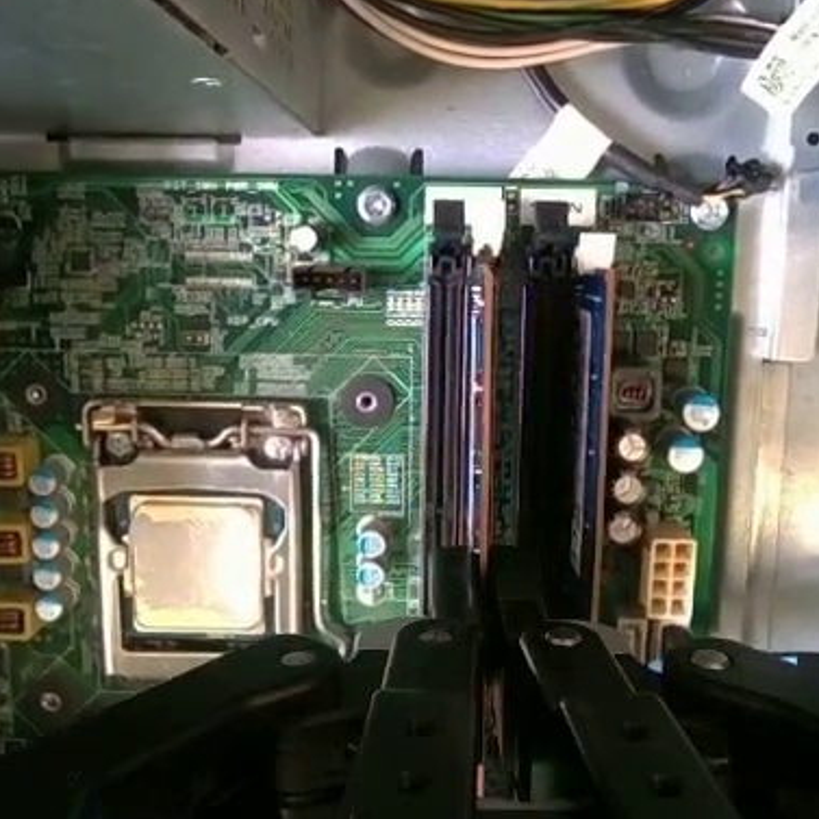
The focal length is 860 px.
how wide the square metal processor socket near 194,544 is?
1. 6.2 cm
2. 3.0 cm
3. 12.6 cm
2
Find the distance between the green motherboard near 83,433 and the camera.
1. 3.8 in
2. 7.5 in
2
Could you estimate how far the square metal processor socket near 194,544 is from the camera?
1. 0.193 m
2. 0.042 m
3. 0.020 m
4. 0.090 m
1
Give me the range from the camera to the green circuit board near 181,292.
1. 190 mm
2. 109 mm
1
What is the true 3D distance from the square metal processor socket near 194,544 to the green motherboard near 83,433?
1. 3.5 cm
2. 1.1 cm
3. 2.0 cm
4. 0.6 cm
1
